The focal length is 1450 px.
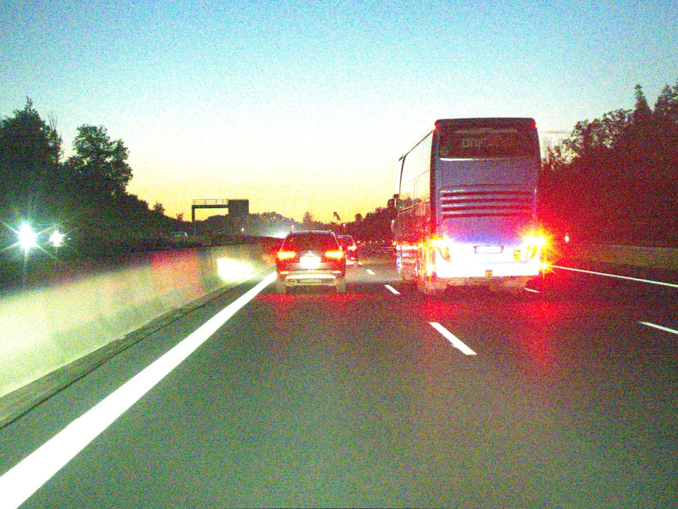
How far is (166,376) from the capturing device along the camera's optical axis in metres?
15.4

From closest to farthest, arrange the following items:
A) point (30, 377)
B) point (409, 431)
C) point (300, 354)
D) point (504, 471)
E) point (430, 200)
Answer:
point (504, 471) → point (409, 431) → point (30, 377) → point (300, 354) → point (430, 200)

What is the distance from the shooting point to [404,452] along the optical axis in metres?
10.2

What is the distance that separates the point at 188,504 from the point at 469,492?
1.70 meters

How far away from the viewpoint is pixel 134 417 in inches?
476

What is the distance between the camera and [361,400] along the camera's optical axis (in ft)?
43.9

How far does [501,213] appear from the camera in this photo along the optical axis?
3108 centimetres

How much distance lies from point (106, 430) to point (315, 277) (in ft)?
76.4

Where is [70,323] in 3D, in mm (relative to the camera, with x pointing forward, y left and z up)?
(17452, 3235, -823)

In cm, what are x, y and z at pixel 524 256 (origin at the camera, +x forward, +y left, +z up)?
(3107, -396, -5)

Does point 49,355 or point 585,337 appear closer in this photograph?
point 49,355

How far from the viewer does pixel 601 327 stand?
75.9 feet

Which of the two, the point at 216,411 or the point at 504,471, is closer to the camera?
the point at 504,471

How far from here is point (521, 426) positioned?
11.4 metres

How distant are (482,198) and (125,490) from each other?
23.0m

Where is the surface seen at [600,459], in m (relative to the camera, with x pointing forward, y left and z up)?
(9.93, -1.78, -1.39)

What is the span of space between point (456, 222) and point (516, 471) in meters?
21.7

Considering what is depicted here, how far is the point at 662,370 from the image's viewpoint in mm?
16062

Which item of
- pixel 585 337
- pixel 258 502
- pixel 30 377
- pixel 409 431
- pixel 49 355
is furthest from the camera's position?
pixel 585 337

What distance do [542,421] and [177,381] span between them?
446 centimetres

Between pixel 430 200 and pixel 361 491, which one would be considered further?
pixel 430 200

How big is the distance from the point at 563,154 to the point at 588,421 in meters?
19.8

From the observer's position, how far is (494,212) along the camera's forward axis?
3111 centimetres
